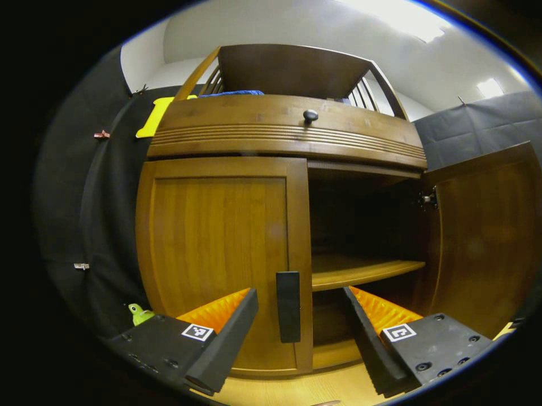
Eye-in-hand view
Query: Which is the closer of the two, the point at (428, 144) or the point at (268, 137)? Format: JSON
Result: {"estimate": "point at (268, 137)"}
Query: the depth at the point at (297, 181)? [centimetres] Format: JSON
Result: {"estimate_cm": 25.0}
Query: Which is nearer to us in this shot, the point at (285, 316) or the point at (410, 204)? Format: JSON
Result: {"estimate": "point at (285, 316)"}
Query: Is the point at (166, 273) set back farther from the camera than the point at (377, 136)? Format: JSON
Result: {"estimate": false}
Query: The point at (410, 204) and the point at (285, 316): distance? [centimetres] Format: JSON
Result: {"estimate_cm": 38.0}
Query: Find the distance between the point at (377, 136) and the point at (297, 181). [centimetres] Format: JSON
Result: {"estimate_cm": 20.0}
